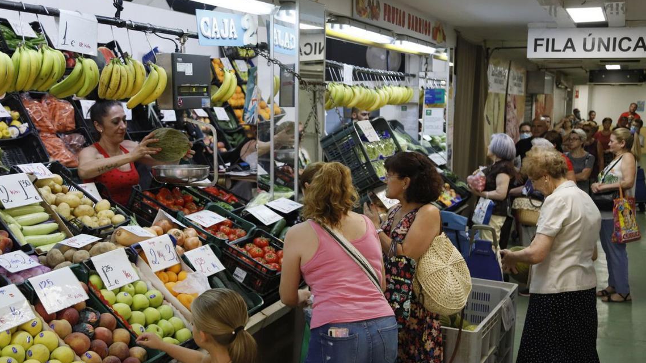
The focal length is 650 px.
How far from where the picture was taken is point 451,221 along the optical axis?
4.36 m

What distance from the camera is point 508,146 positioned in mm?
5956

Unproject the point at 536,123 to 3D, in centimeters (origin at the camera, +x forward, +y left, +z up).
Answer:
(940, -307, 84)

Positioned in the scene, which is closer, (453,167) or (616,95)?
(453,167)

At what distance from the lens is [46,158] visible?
162 inches

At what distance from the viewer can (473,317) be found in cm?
390

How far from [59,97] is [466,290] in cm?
259

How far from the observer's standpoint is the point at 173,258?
3.14m

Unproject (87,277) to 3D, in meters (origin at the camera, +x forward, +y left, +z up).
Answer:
(2.68, 0.97, -0.39)

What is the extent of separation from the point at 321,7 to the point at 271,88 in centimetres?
79

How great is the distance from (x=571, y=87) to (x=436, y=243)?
83.4ft

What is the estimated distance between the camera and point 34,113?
456 cm

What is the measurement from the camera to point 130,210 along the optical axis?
12.6ft

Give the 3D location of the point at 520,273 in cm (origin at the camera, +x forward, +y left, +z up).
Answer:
(418, -127, -59)

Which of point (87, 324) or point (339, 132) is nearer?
point (87, 324)

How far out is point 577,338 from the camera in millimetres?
3610

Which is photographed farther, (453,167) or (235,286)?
(453,167)

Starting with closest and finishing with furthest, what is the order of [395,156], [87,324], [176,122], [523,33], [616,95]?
[87,324] < [395,156] < [176,122] < [523,33] < [616,95]

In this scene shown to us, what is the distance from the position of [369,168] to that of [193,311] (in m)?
3.54

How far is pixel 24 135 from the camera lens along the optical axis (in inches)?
164

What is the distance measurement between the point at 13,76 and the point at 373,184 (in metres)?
3.08

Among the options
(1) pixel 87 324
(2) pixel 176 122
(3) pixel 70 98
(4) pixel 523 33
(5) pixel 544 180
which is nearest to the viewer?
(1) pixel 87 324

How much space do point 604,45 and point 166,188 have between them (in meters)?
5.21
